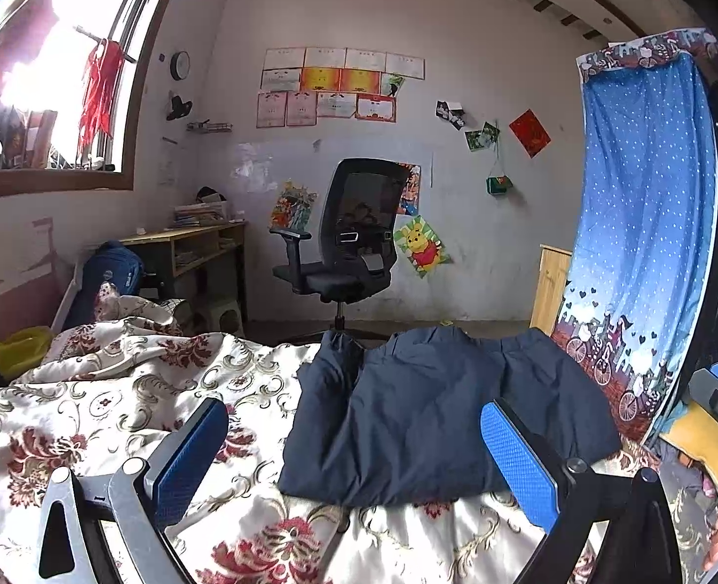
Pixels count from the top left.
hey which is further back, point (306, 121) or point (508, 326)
point (508, 326)
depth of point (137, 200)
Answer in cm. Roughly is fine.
114
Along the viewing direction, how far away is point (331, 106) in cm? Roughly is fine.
182
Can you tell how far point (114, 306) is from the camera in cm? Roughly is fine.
62
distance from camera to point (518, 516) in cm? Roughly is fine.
29
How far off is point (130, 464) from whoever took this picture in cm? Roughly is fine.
6
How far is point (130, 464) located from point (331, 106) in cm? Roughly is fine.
222
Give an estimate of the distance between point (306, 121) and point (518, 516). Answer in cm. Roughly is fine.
222
